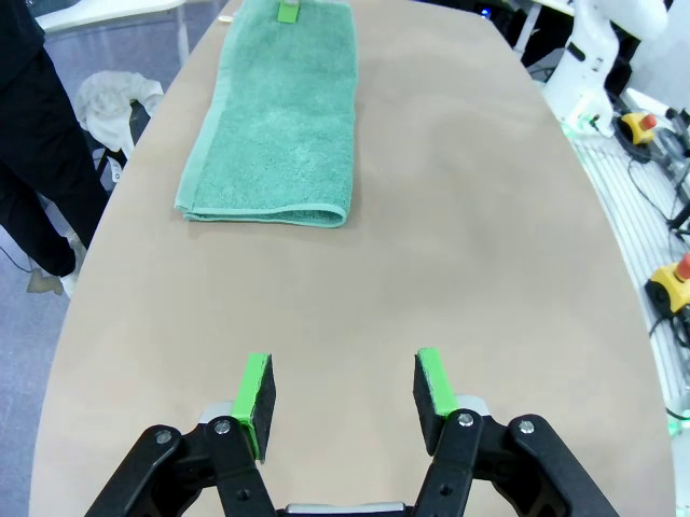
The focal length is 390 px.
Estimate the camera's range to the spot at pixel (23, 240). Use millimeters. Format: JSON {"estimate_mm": 891}
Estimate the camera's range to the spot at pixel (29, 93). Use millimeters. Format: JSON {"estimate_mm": 525}
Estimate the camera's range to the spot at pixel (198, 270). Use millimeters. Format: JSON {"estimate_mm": 330}
